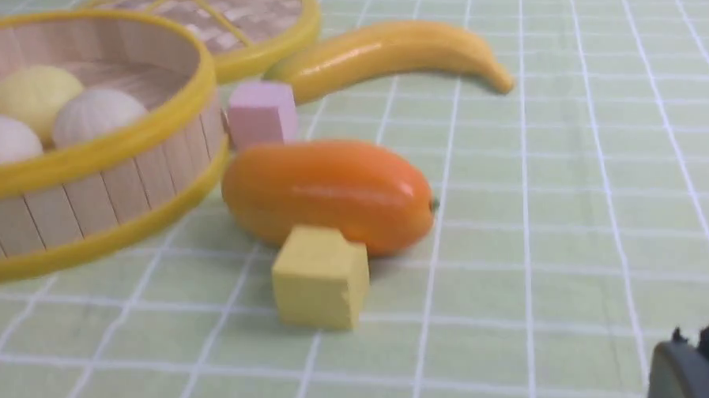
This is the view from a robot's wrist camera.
Input: Can you measure the point at column 216, row 336 to the point at column 518, row 135 in meters?
Output: 0.240 metres
Input: Estimate how far from the lens the point at column 216, row 336 is. Measure in meters.
Output: 0.337 metres
Input: Find the depth of the point at column 133, row 137. Measure in meters.
Output: 0.376 metres
Input: Tell me the distance between the point at column 663, row 2 and the point at column 133, row 137. Measure in meters.
Output: 0.493 metres
